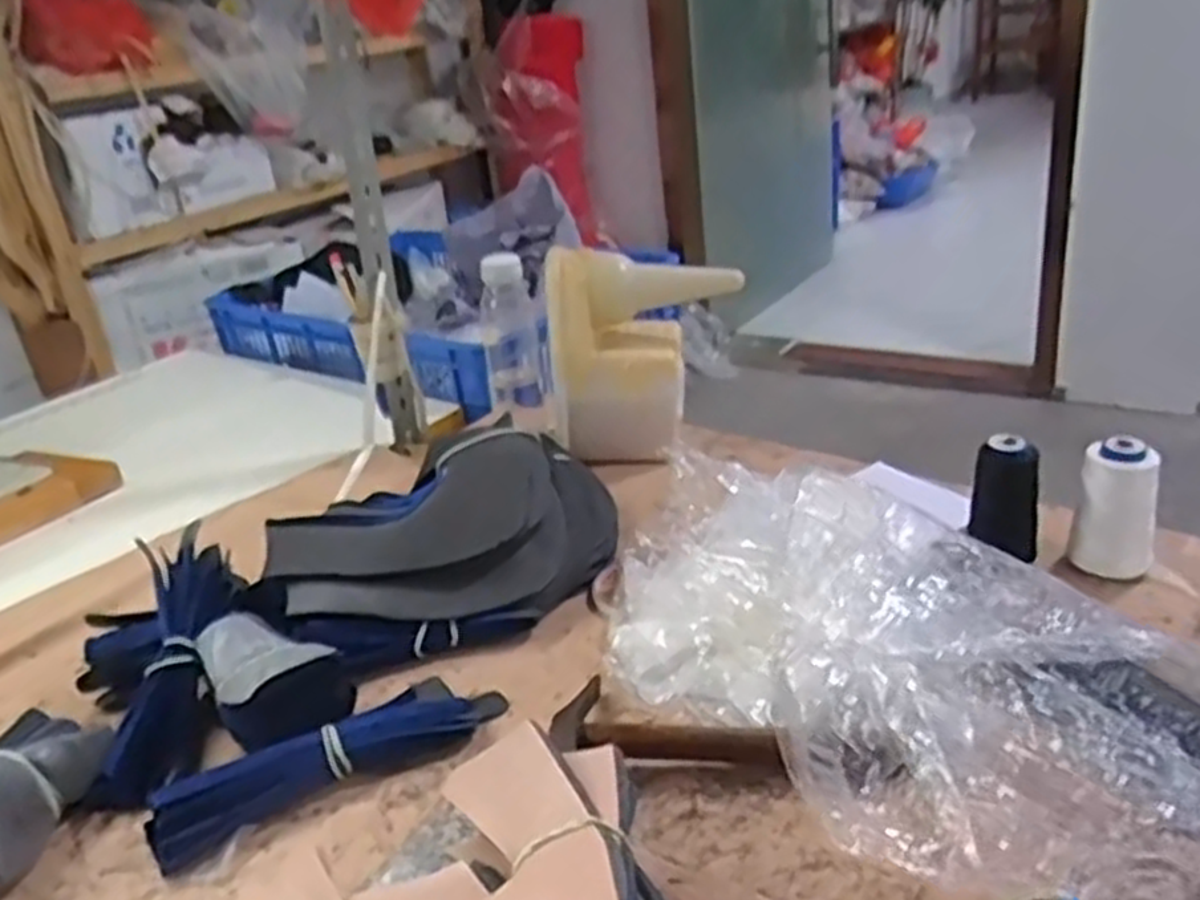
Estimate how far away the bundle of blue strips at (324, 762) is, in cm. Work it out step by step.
Edge pixels: (151, 851), (497, 692)
Real span: about 24.3 cm
Apparent span = sqrt((497 - 151)^2 + (851 - 692)^2) = 381 px
Focal length: about 990 px
Depth = focal length * real span / apparent span = 990 * 24.3 / 381 = 63.1 cm
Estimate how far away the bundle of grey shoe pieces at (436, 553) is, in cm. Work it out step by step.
Edge pixels: (267, 542), (618, 515)
Real span: about 28.1 cm
Apparent span = sqrt((618 - 267)^2 + (542 - 515)^2) = 352 px
Depth = focal length * real span / apparent span = 990 * 28.1 / 352 = 79.0 cm
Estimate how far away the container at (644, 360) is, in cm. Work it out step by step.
Edge pixels: (620, 253), (620, 461)
Real span: about 20.4 cm
Apparent span = 461 - 253 = 208 px
Depth = focal length * real span / apparent span = 990 * 20.4 / 208 = 97.1 cm
